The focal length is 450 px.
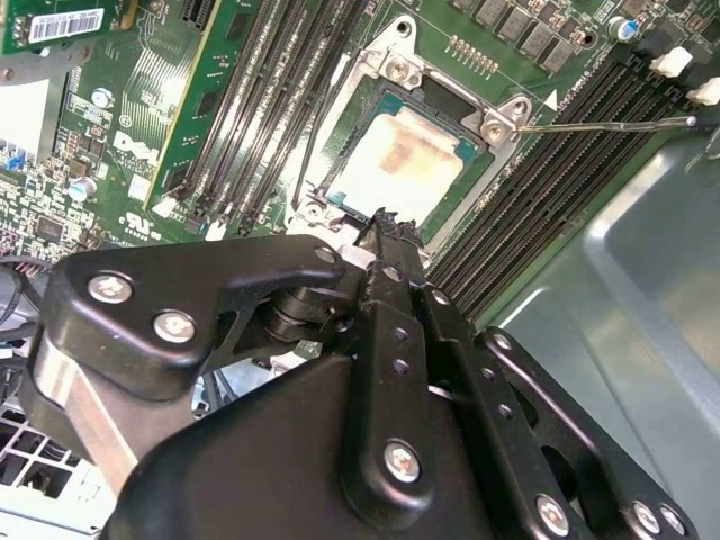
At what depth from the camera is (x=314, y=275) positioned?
0.103 m

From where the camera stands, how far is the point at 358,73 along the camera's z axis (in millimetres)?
172

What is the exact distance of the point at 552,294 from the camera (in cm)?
21.2

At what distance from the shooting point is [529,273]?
222 millimetres

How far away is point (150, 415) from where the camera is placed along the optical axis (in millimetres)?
64

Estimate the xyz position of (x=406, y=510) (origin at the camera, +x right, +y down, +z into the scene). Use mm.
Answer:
(6, 31, 57)

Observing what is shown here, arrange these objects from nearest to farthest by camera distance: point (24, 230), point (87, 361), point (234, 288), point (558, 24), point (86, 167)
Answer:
point (87, 361) → point (234, 288) → point (558, 24) → point (86, 167) → point (24, 230)

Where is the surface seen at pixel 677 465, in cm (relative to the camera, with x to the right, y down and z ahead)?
(9.5, 5.9, 13.1)

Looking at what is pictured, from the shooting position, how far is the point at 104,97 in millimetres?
179

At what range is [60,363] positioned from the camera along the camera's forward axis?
0.067m

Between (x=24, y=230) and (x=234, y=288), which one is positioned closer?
(x=234, y=288)

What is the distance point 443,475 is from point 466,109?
147mm

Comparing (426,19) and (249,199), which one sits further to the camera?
(249,199)

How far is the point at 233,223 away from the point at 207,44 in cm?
8.0

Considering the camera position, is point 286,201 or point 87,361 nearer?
point 87,361

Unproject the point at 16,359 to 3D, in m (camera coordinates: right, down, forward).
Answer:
(-0.194, 0.052, 0.251)

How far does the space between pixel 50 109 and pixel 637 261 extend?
0.808ft

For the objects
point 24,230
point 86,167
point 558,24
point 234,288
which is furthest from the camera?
point 24,230

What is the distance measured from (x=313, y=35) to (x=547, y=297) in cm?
15.6

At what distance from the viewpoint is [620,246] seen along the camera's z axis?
19.1cm

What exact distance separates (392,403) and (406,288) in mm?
55

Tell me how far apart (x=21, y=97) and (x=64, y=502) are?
0.189 meters

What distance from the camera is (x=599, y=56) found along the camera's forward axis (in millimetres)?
168
